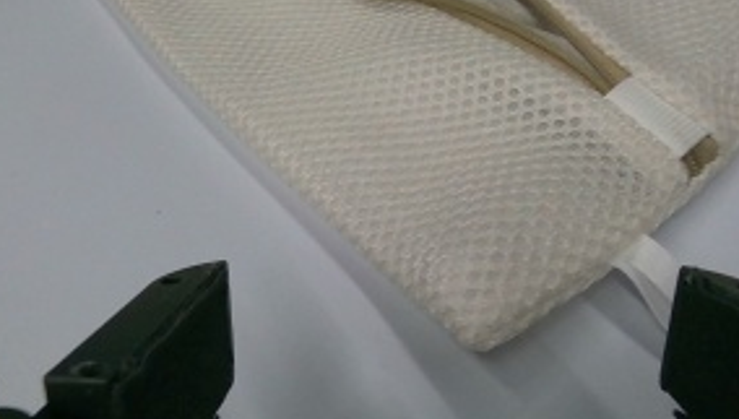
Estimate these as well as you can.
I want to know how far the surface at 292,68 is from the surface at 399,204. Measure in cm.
My estimate is 6.3 cm.

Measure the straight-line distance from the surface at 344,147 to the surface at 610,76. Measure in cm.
About 7.6 cm apart.

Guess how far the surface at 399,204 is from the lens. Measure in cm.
14.4 cm, roughly.

